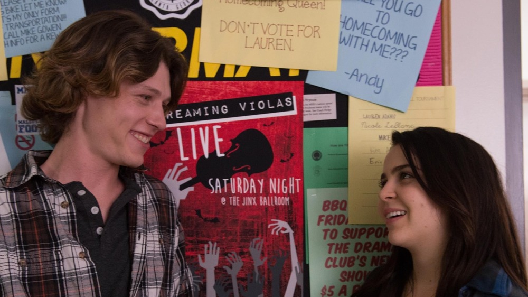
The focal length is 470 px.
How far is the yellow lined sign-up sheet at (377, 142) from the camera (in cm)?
125.2
